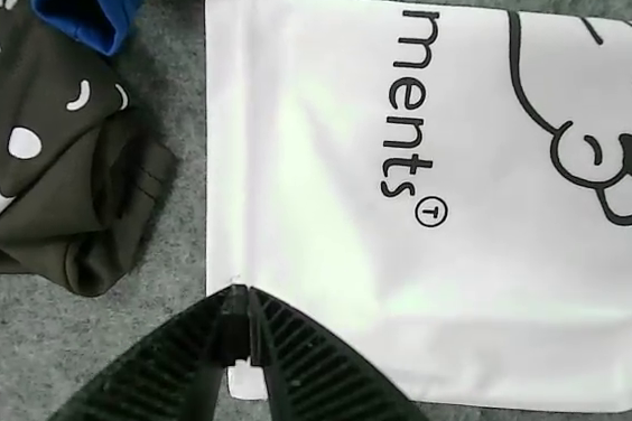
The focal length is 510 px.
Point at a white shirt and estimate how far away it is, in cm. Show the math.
Location: (343, 223)
Edges: (420, 5), (420, 400)
Size in the image = 400 - 5 = 395 px
Real size ≈ 14.3 cm
Distance = focal length × real size / size in the image = 510 × 14.3 / 395 = 18.5 cm
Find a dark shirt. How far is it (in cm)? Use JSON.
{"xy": [53, 199], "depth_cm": 16.9}
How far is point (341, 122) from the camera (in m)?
0.186
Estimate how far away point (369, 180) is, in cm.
18.7
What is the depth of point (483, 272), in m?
0.185
